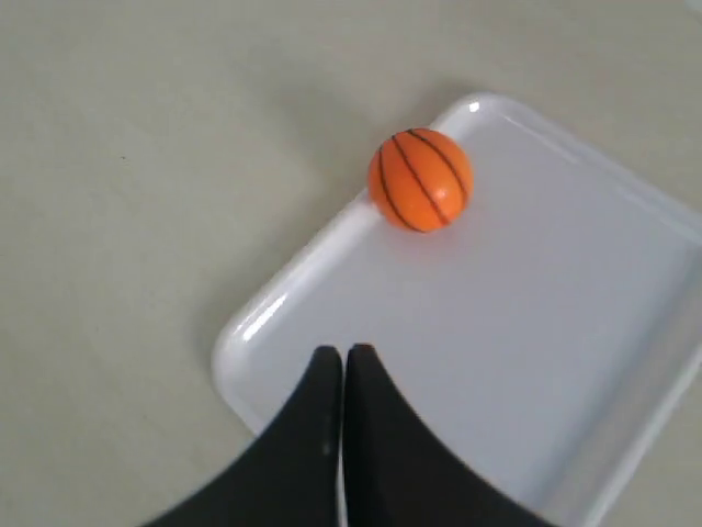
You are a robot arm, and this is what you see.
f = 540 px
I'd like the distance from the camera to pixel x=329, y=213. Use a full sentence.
Pixel x=329, y=213 appears at a camera distance of 34 centimetres.

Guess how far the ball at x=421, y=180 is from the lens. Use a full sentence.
The ball at x=421, y=180 has a depth from the camera of 28 centimetres.

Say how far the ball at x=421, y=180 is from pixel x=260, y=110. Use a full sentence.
The Euclidean distance from the ball at x=421, y=180 to pixel x=260, y=110 measures 15 centimetres.

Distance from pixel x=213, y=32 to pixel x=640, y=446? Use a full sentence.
A string stretched from pixel x=640, y=446 to pixel x=213, y=32 would measure 38 centimetres.

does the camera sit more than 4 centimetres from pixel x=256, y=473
Yes

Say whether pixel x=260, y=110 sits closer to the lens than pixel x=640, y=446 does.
No

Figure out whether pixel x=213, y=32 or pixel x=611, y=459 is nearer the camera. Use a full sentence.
When pixel x=611, y=459 and pixel x=213, y=32 are compared by distance to the camera, the closer is pixel x=611, y=459.

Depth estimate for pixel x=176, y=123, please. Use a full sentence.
Pixel x=176, y=123 sits 37 centimetres from the camera.

